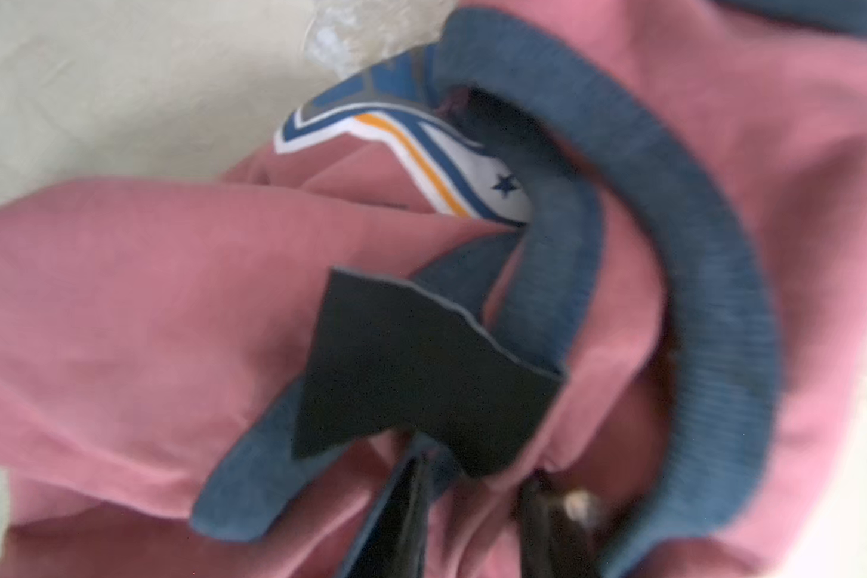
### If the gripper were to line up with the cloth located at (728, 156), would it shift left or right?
Right, I think.

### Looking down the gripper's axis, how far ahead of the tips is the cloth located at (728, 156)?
Roughly 1.5cm.

